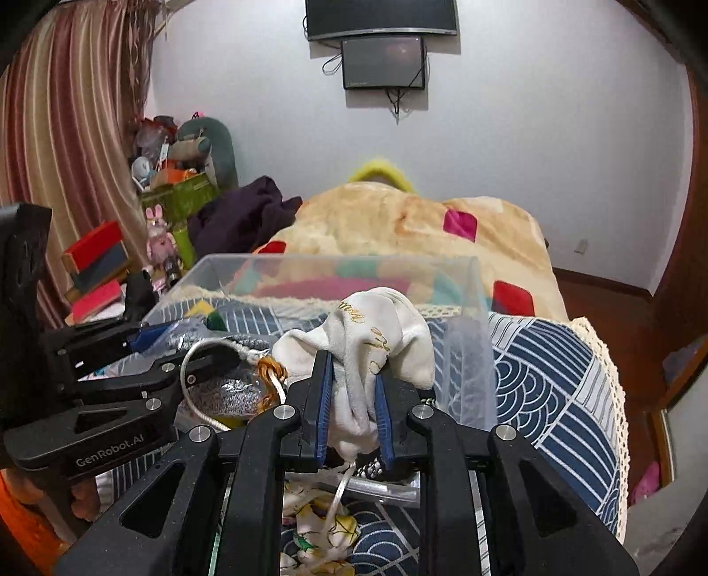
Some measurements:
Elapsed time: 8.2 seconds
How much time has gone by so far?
8.2 seconds have gone by.
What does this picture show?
It shows a black gripper holding a white cloth item above a clear plastic bin in what looks like a bedroom.
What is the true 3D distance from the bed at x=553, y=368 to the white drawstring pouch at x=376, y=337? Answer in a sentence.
The distance is about 0.161m.
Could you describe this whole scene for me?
A black gripper with blue pads holds a bunched-up white cloth item with gold lettering over a clear plastic bin. The bin rests on a navy and white patterned cover with a lacy cream edge, with a cream blanket behind it. Further back are a striped curtain, a pile of belongings and a pale wall with a dark screen mounted on it.
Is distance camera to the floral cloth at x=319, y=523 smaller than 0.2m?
yep
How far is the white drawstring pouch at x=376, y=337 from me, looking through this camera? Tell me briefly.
Approximately 0.107m.
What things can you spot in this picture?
I can see a black gripper, a white cloth item, a clear plastic bin, a patterned cover, a cream blanket, a striped curtain, a pink rabbit figure and a wall-mounted screen.
